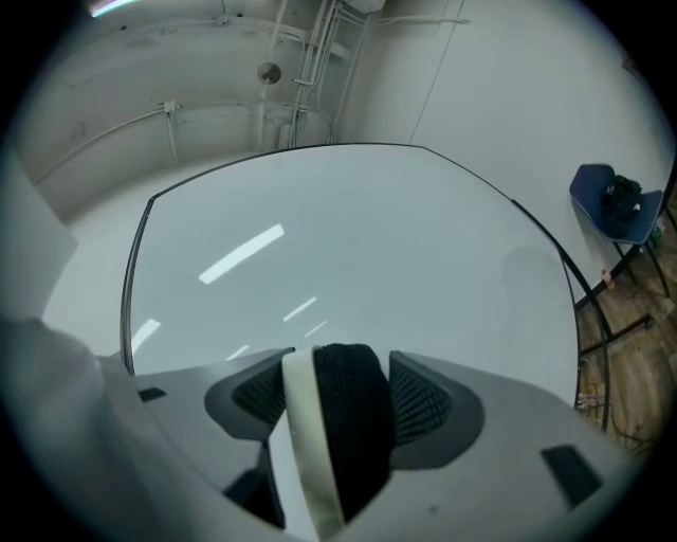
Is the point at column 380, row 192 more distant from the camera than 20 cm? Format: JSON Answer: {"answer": true}
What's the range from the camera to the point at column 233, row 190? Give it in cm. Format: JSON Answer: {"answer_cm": 24.2}
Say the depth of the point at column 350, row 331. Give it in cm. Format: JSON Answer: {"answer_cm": 12.8}
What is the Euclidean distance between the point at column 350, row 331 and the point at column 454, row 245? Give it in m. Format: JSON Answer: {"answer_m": 0.207}
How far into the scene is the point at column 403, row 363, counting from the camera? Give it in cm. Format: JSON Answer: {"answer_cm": 8.2}
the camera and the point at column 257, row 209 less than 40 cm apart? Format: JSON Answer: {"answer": true}
